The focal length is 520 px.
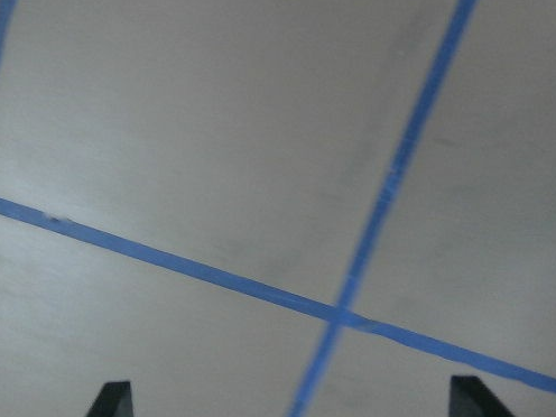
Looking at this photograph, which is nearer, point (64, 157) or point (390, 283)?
point (64, 157)

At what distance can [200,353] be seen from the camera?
330 millimetres

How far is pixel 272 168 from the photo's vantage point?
0.31 metres

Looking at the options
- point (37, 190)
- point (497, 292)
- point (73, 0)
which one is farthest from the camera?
point (497, 292)

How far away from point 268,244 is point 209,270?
40mm

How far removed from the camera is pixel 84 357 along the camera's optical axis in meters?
0.33

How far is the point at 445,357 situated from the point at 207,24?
24.8cm

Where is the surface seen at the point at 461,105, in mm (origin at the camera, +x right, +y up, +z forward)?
(105, 59, 304)

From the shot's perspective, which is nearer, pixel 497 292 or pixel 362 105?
pixel 362 105

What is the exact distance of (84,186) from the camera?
1.007 feet

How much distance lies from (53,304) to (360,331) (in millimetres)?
193

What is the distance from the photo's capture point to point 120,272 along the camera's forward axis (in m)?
0.32

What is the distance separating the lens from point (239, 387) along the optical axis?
0.34 m

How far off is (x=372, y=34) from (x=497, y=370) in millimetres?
221

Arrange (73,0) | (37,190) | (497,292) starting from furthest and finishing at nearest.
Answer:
(497,292) > (37,190) > (73,0)

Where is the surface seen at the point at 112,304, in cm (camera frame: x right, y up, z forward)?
(-10.3, -6.0, 32.2)

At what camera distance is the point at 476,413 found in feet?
0.43

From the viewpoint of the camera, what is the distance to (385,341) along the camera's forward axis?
0.33 m

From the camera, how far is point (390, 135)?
30.6cm

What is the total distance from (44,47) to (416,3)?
211mm

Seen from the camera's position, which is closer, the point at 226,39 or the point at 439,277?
the point at 226,39

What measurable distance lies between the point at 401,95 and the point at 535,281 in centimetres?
14.1

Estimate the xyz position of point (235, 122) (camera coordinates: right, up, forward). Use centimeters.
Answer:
(-2.4, 5.0, 30.2)
